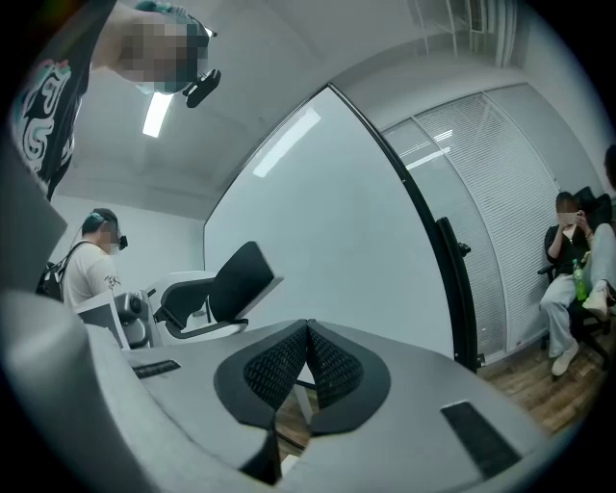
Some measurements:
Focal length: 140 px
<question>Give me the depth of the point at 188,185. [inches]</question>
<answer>Maybe 80.5 inches.</answer>
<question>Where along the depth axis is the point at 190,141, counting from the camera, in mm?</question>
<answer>1542 millimetres from the camera.</answer>
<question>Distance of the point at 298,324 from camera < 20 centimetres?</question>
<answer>Yes</answer>
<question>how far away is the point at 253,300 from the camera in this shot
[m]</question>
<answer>It's roughly 0.136 metres from the lens.</answer>
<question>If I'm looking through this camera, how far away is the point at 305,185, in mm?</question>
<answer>367 millimetres, roughly.</answer>
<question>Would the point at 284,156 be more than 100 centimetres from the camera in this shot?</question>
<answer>No</answer>
